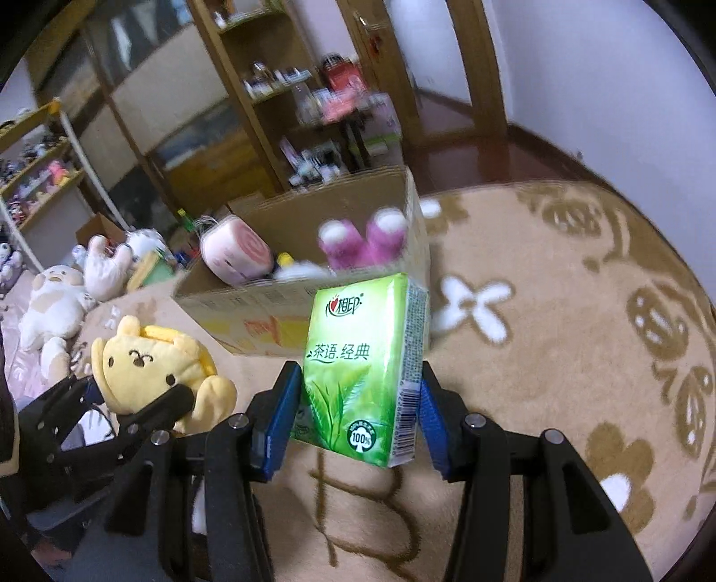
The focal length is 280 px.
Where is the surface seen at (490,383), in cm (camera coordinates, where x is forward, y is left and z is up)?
(19.5, -10.7, -6.9)

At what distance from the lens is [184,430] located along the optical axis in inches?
5.24

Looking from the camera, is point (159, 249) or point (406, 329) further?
point (159, 249)

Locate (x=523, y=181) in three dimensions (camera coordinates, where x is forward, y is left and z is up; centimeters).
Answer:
(115.4, -86.6, 60.2)

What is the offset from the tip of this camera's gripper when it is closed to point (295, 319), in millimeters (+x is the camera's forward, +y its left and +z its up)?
(92, 51, 19)

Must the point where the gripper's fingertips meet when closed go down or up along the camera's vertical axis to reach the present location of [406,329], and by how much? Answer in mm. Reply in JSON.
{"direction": "up", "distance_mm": 25}

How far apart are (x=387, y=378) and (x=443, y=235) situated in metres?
0.275

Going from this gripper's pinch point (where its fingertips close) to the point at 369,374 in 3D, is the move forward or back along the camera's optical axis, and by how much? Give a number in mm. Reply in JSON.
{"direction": "back", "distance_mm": 33}

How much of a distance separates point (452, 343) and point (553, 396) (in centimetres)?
10.3

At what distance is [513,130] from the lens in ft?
4.882

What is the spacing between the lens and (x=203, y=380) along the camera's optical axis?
0.147 m

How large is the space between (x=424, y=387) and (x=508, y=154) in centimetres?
184.4

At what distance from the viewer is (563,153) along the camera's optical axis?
1.058m

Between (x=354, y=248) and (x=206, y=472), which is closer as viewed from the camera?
(x=206, y=472)

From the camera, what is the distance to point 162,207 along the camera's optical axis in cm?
140.1

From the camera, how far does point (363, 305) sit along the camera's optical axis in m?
0.109

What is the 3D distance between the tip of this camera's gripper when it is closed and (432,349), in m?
0.126

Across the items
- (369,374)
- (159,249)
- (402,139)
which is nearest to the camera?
(369,374)

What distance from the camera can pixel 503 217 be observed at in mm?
311

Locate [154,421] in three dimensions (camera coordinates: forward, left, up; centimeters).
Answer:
(10.5, 10.6, -6.5)

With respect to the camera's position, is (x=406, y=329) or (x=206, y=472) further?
(x=406, y=329)

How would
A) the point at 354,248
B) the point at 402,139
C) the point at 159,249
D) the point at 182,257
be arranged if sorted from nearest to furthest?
1. the point at 354,248
2. the point at 159,249
3. the point at 182,257
4. the point at 402,139

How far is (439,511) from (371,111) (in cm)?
125.0

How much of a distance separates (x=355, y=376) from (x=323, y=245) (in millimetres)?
114

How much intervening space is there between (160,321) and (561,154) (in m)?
1.864

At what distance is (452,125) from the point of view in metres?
1.620

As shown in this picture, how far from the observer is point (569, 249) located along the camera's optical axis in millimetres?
242
